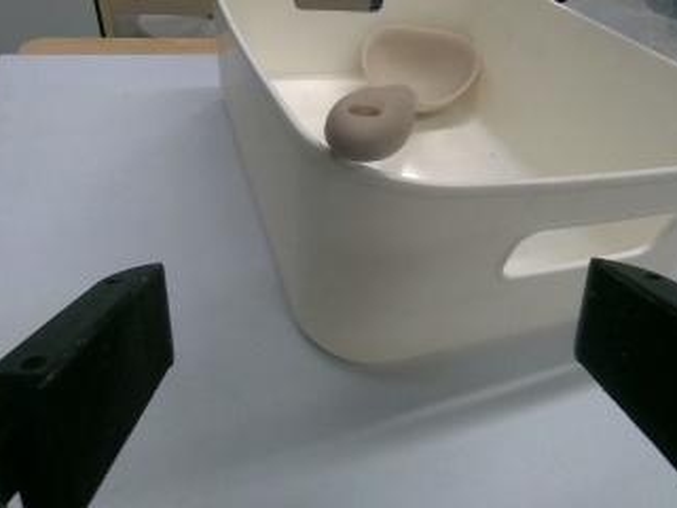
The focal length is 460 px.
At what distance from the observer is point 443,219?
126 millimetres

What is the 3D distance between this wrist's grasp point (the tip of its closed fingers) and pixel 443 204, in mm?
30

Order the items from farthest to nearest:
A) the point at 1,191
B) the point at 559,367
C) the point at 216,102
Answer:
the point at 216,102 > the point at 1,191 > the point at 559,367

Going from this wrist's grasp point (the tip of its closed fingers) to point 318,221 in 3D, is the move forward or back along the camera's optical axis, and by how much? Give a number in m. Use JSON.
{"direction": "forward", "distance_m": 0.023}

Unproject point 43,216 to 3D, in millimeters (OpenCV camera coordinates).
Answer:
(-146, -18, 222)

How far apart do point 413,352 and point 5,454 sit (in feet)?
0.499

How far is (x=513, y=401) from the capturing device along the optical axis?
0.608ft

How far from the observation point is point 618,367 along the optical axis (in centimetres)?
8.7

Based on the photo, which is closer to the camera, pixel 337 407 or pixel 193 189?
pixel 337 407

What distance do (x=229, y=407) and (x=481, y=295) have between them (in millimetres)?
100

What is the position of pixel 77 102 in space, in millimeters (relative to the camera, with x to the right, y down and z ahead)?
(-174, -100, 299)

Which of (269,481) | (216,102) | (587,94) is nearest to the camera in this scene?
(269,481)

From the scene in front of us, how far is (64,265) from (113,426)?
16.2 centimetres

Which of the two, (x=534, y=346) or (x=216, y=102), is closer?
(x=534, y=346)

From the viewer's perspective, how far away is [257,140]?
19.3 centimetres

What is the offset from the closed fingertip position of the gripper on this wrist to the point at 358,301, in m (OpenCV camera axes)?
(0.000, 0.008, 0.040)

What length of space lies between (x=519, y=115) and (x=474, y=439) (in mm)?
225

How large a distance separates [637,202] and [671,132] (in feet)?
0.348

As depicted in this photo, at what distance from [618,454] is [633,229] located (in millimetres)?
120

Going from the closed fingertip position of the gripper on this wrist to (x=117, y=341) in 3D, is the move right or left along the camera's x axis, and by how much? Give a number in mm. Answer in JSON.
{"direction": "left", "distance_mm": 41}

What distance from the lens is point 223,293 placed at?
20.4cm

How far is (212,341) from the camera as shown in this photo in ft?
0.610

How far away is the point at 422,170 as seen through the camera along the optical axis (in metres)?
0.296

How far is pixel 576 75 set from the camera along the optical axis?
0.882 feet

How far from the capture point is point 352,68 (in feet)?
1.207

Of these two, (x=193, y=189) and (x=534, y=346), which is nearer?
(x=534, y=346)

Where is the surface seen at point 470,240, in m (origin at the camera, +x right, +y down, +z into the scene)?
(0.039, -0.004, 0.136)
